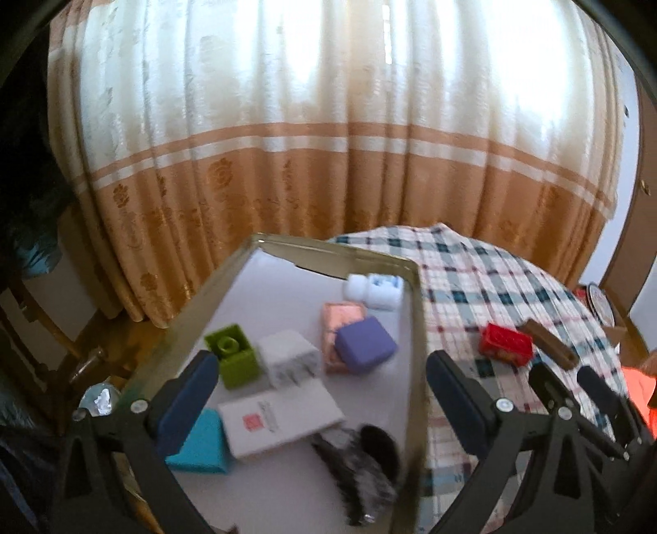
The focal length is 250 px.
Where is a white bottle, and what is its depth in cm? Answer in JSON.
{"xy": [380, 291], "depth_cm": 24.2}
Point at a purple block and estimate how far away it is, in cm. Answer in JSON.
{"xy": [364, 344], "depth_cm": 18.6}
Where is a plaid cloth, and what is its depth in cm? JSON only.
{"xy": [475, 284], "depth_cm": 30.4}
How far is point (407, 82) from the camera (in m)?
0.372
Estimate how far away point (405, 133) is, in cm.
44.4
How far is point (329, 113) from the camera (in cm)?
44.9
